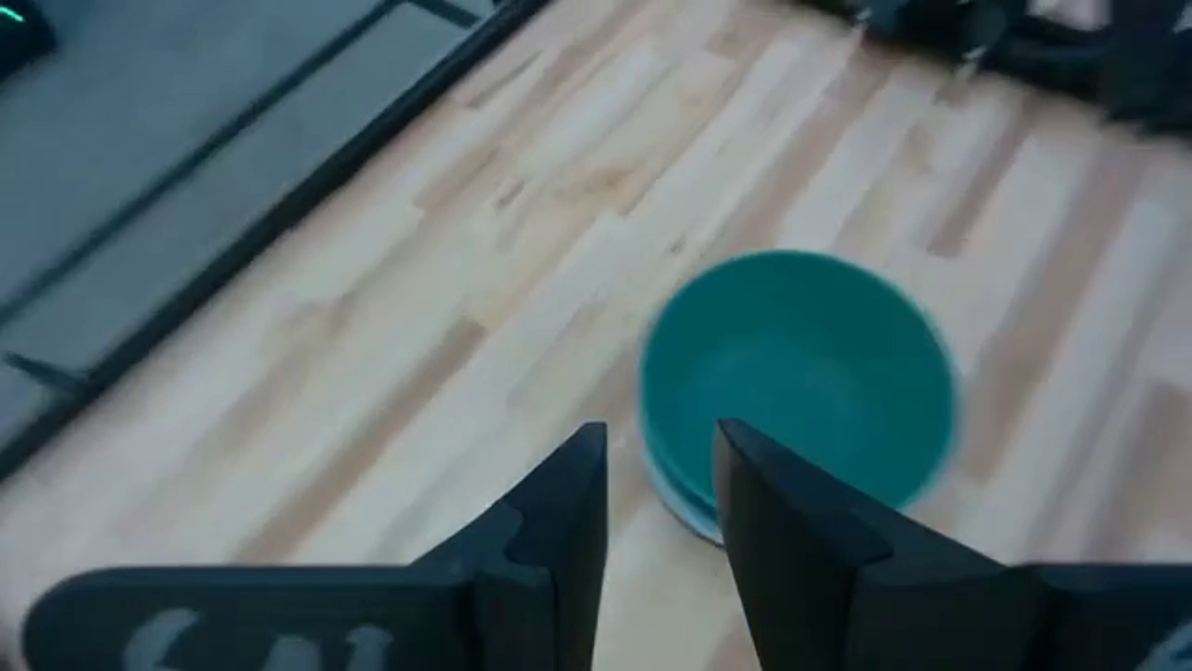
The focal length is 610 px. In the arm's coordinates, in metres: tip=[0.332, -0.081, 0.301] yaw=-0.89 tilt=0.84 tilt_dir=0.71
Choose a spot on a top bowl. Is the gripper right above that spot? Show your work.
Top bowl: at (792, 347)
Going straight down, the gripper lands at: (639, 602)
Error right in the picture ≈ 0.090 m
Error up in the picture ≈ 0.124 m
Picture right, in the arm's axes = (cos(yaw), sin(yaw)) = (cos(-0.89), sin(-0.89)) = (0.629, -0.777)
Picture up, in the arm's axes = (-sin(yaw), cos(yaw)) = (0.777, 0.629)
Move = error right × picture right + error up × picture up = 0.090 × (0.629, -0.777) + 0.124 × (0.777, 0.629) = (0.153, 0.008) m
Goal = tip + move = (0.332, -0.081) + (0.153, 0.008) = (0.485, -0.073) m
Length of the move = √(0.153² + 0.008²) = 0.153 m
Lined up (within 0.02 m)? 0.153 ≥ 0.02, so no
